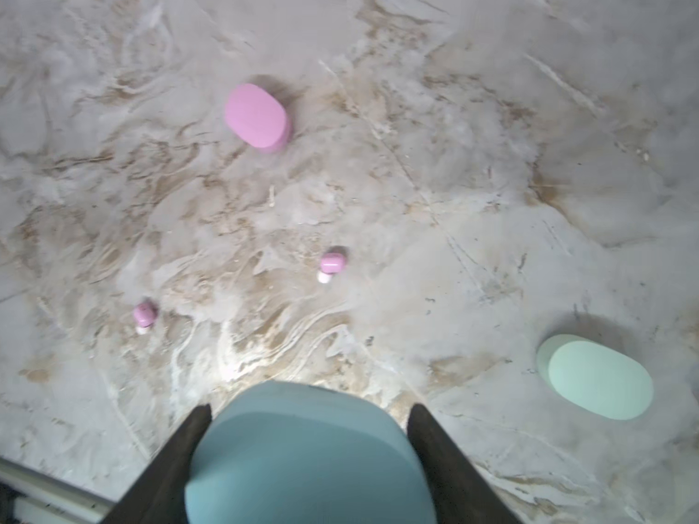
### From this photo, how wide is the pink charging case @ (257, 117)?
4.1 cm

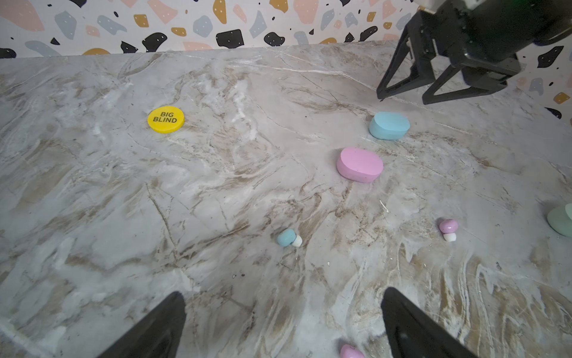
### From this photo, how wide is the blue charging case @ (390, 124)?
4.4 cm

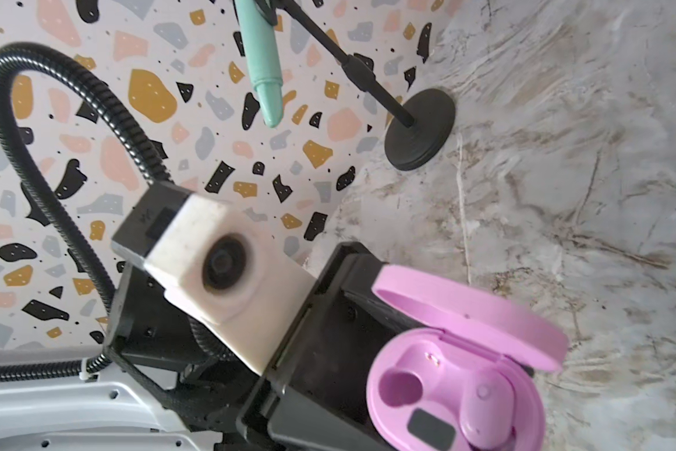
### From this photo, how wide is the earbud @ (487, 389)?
1.5 cm

